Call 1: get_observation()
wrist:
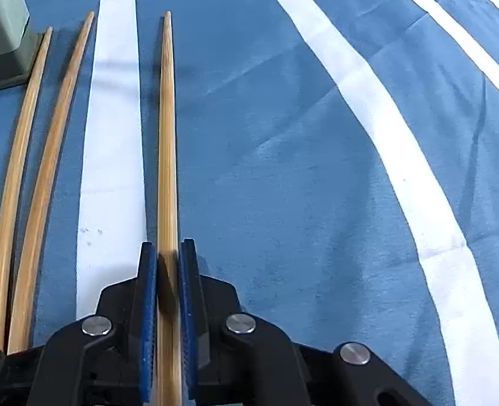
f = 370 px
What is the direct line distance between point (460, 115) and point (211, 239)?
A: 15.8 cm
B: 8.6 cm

A: 15.8 cm

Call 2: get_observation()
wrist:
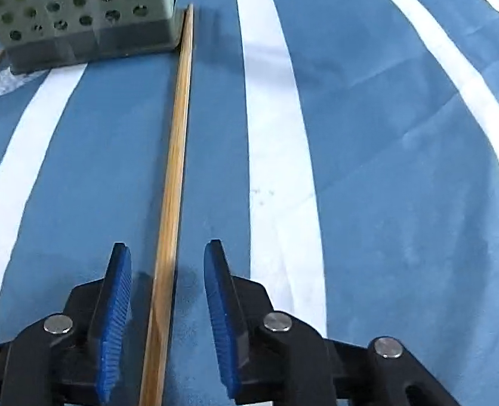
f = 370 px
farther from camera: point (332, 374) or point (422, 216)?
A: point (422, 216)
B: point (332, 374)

A: point (422, 216)

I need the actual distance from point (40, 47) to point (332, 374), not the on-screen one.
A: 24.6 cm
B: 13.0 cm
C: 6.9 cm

A: 24.6 cm

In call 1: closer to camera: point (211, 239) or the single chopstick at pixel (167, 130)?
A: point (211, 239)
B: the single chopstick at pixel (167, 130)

A: point (211, 239)

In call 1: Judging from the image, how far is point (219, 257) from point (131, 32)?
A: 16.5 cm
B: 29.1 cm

A: 16.5 cm

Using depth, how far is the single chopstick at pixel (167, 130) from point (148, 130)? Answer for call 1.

1.1 cm

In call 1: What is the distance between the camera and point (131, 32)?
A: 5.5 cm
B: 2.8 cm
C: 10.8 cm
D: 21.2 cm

D: 21.2 cm

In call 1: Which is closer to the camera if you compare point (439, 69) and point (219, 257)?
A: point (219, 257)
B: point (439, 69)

A: point (219, 257)

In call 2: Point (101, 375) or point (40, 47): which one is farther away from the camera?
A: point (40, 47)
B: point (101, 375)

A: point (40, 47)

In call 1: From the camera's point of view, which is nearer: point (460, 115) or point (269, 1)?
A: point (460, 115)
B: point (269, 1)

A: point (460, 115)

